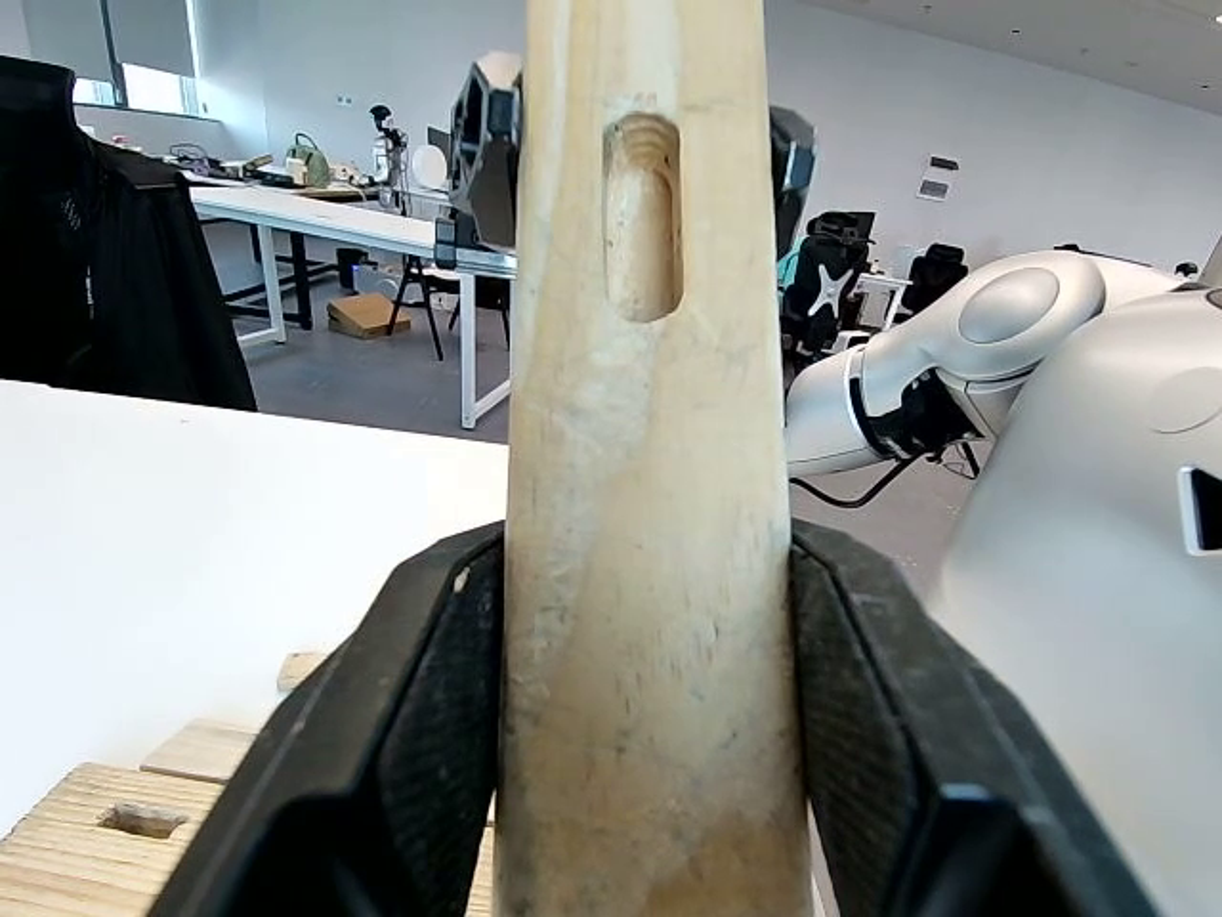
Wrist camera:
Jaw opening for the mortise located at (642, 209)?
0.5 inches

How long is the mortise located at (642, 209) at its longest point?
1.3 inches

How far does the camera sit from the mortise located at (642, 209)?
3.6 inches

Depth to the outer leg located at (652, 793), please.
2.8 inches

